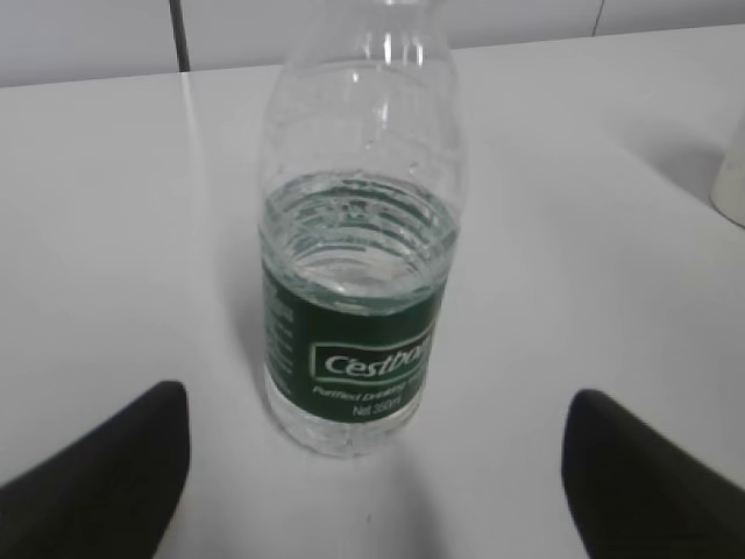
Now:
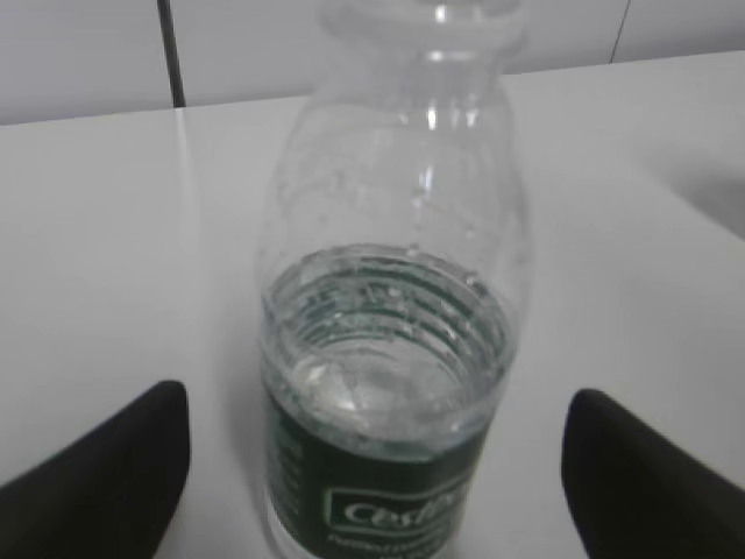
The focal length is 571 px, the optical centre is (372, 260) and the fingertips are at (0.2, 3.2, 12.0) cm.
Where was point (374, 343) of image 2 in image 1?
[355, 252]
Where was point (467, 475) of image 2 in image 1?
[421, 338]
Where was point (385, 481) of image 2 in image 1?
[356, 334]
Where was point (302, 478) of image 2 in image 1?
[293, 339]
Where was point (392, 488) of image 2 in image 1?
[362, 341]
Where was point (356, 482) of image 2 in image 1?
[334, 336]
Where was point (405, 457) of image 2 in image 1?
[371, 311]
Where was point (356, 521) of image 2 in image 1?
[334, 371]
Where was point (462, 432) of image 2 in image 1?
[416, 295]
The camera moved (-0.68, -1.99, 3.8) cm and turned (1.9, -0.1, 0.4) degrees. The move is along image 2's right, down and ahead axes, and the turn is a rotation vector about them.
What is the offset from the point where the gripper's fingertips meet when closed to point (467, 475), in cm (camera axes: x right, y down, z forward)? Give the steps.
Same point in image 1: (421, 338)
Lens distortion: small
With the camera's turn undone = (421, 338) rotated by (-1.9, 0.1, -0.4) degrees = (423, 357)
Disparity in y = 357 - 475 = -118 px
Pixels from centre = 357 - 260 = 97 px
Depth = (focal length · move down - pixels from centre · move ahead) / disparity = (571 · (-1.99) - 97 · 3.8) / (-118) = (-1136.29 - 368.6) / (-118) = -1504.89 / (-118) = 12.8 cm
Right of the camera = (x - centre x) · depth / focal length = (467 - 372) · 12.8 / 571 = 2.1 cm
Down from the camera = (y - centre y) · depth / focal length = (475 - 260) · 12.8 / 571 = 4.8 cm
From the fingertips = (right, down, depth) - fingertips = (2.1, 4.8, 12.8) - (0.2, 3.2, 12.0) = (1.9, 1.6, 0.8) cm
Between the fingers? maybe
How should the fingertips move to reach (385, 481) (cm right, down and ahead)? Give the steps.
Same point in image 1: (356, 334)
Lens distortion: small
With the camera's turn undone = (356, 334) rotated by (-1.9, 0.1, -0.4) degrees = (358, 353)
Disparity in y = 353 - 481 = -128 px
Pixels from centre = 353 - 260 = 93 px
Depth = (focal length · move down - pixels from centre · move ahead) / disparity = (571 · (-1.99) - 93 · 3.8) / (-128) = (-1136.29 - 353.4) / (-128) = -1489.69 / (-128) = 11.6 cm
Right of the camera = (x - centre x) · depth / focal length = (385 - 372) · 11.6 / 571 = 0.3 cm
Down from the camera = (y - centre y) · depth / focal length = (481 - 260) · 11.6 / 571 = 4.5 cm
From the fingertips = (right, down, depth) - fingertips = (0.3, 4.5, 11.6) - (0.2, 3.2, 12.0) = (0.1, 1.3, -0.4) cm
Between the fingers? maybe
